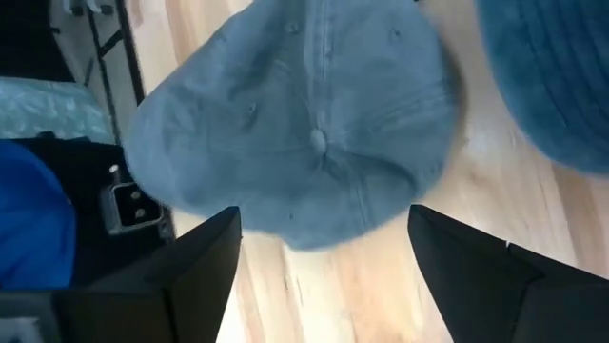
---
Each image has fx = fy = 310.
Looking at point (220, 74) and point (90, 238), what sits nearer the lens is point (220, 74).
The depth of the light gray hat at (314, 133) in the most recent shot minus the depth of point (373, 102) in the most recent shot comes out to 0.03 m.
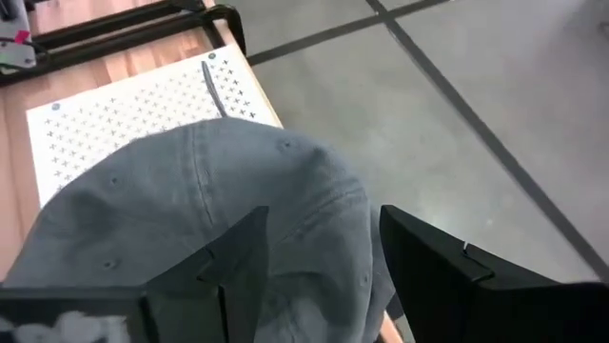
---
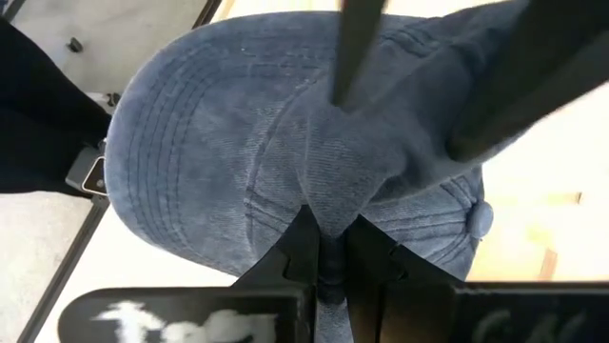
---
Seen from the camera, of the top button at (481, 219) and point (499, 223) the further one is point (499, 223).
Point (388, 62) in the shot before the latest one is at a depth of 1.69 m.
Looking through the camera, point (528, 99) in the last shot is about 0.07 m away.
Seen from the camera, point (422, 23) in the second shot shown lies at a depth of 1.85 m.
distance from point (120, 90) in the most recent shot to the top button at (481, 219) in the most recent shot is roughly 1.65 m
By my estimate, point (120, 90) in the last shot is 1.44 m from the camera.
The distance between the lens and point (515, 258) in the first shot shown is 0.07 m.
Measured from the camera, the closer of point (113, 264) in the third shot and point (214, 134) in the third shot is point (214, 134) in the third shot.
